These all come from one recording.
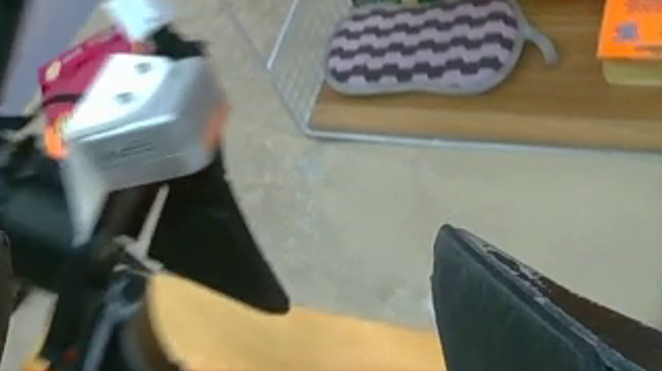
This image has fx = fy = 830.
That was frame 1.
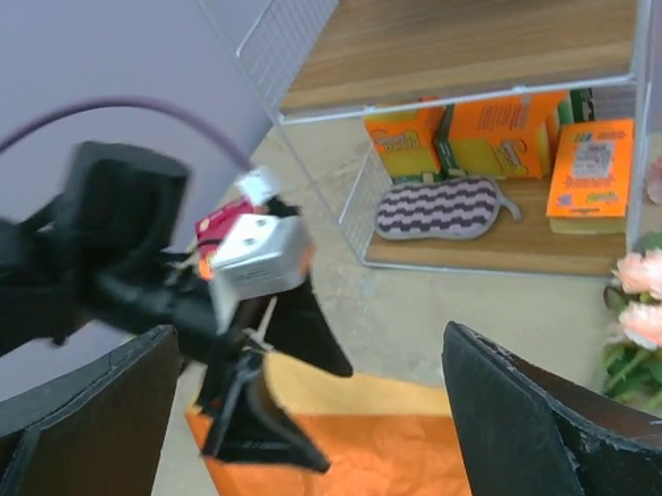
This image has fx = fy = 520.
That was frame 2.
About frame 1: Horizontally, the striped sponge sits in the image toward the right.
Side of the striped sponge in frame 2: right.
